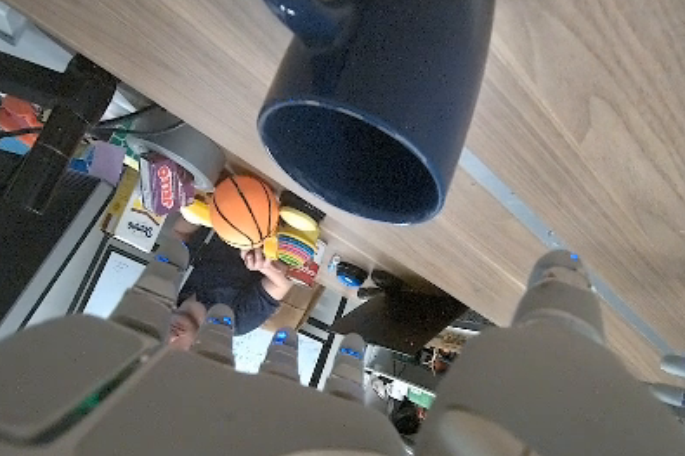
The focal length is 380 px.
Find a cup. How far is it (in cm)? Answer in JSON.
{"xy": [368, 108], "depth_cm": 12.3}
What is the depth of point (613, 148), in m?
0.24
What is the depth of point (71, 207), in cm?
55.8
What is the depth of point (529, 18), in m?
0.19
